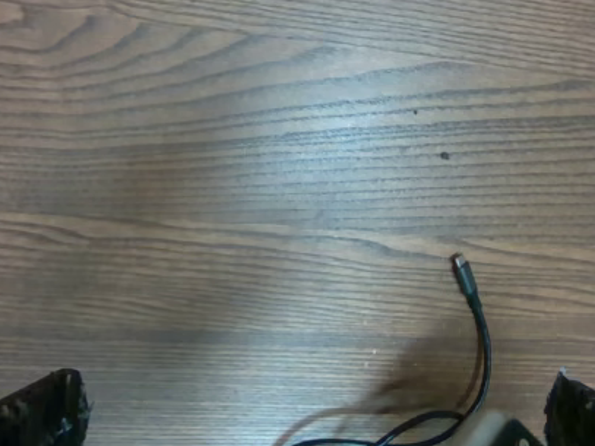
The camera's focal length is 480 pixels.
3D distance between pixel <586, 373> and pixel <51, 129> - 16.5 in
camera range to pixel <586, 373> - 14.0 in
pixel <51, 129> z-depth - 11.7 in
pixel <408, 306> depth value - 13.1 in
